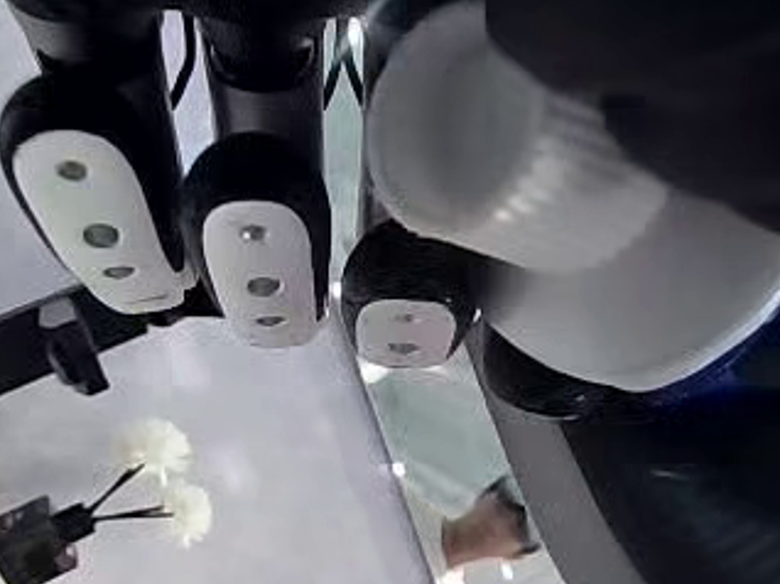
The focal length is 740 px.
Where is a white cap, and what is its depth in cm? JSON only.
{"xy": [491, 163], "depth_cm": 7.4}
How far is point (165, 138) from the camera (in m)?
0.107
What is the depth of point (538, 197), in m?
0.076
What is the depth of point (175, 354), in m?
0.632
